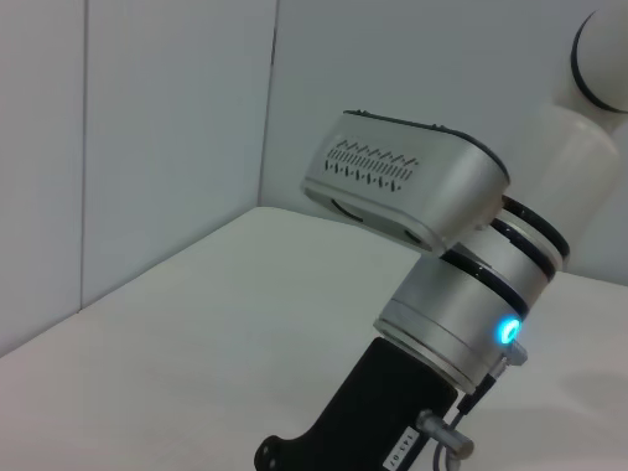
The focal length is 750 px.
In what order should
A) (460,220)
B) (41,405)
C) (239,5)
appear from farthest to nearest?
(239,5) > (41,405) > (460,220)

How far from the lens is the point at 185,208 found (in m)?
0.803

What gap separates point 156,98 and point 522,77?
1.352 ft

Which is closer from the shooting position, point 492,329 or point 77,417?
point 492,329

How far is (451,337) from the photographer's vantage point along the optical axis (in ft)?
1.194

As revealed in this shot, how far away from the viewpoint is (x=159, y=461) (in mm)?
482

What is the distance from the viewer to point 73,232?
2.042 feet

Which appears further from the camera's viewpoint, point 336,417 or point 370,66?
point 370,66

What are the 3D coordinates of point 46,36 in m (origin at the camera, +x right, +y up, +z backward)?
(-0.189, 0.141, -0.535)

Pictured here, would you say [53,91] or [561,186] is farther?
[53,91]

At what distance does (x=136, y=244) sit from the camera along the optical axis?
0.724 m

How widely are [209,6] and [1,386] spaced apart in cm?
41.4

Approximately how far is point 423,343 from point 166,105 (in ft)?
1.429

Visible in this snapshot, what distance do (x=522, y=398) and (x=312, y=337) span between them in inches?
7.11

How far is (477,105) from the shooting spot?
87.7 cm

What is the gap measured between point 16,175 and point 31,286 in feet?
0.316

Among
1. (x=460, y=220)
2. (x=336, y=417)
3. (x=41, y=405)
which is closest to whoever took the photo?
(x=460, y=220)

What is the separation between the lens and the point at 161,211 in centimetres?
75.4

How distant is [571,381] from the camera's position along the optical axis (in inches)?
25.81

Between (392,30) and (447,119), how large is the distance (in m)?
0.122

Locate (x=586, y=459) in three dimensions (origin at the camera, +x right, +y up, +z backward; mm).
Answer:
(195, -160, -549)

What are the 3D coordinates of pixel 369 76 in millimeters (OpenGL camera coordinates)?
(66, 191, -906)

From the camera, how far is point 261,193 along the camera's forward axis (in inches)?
39.21
